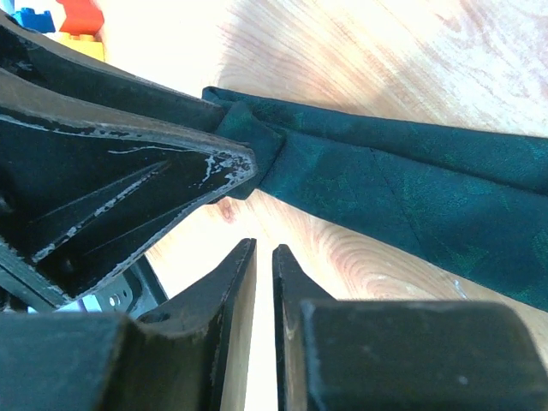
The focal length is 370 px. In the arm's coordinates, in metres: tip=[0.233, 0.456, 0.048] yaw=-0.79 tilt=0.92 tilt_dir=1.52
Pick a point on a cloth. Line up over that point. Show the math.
Cloth: at (515, 209)
Where the gripper would land: (309, 229)
Offset right in the image ≈ 0.081 m
Offset up in the image ≈ 0.027 m
Image right, in the arm's axes = (cos(yaw), sin(yaw)) = (cos(-0.79), sin(-0.79)) = (0.704, -0.710)
Image up, in the arm's axes = (-sin(yaw), cos(yaw)) = (0.710, 0.704)
Move = offset right × image right + offset up × image up = 0.081 × (0.704, -0.710) + 0.027 × (0.710, 0.704) = (0.076, -0.039) m
Goal = tip + move = (0.233, 0.456) + (0.076, -0.039) = (0.309, 0.417) m
Length of the move = √(0.076² + (-0.039)²) = 0.085 m
Lined up already (within 0.02 m)? 0.085 ≥ 0.02, so no
